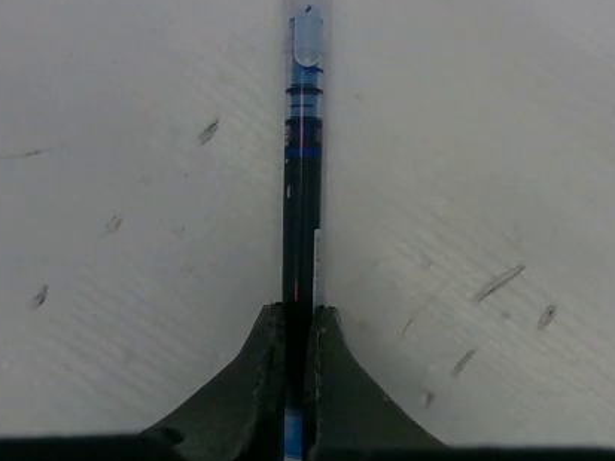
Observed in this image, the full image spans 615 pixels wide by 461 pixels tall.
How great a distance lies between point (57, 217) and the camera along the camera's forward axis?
15.6cm

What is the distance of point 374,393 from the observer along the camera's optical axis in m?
0.09

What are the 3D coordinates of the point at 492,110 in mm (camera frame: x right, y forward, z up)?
(48, 149, 31)

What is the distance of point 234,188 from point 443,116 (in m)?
0.06

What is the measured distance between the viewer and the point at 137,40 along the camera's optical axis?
15.3cm

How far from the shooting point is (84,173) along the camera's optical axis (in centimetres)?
15.5

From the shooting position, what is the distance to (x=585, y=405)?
0.15 meters

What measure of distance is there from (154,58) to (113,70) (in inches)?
0.43

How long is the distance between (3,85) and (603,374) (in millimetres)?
175

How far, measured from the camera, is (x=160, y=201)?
0.505ft

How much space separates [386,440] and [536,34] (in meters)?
0.12

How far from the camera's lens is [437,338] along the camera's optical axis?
0.15 meters

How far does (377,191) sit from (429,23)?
46 millimetres

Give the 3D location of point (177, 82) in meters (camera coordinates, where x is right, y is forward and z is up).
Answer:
(-0.034, 0.153, 0.039)

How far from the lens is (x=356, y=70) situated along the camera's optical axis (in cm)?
15.0

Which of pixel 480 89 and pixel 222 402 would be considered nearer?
pixel 222 402

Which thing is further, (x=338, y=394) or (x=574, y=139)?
(x=574, y=139)

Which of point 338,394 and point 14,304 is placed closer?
point 338,394

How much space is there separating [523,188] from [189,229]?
3.46 inches

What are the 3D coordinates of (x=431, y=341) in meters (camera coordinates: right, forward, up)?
(0.032, 0.151, -0.029)

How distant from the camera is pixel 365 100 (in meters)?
0.15
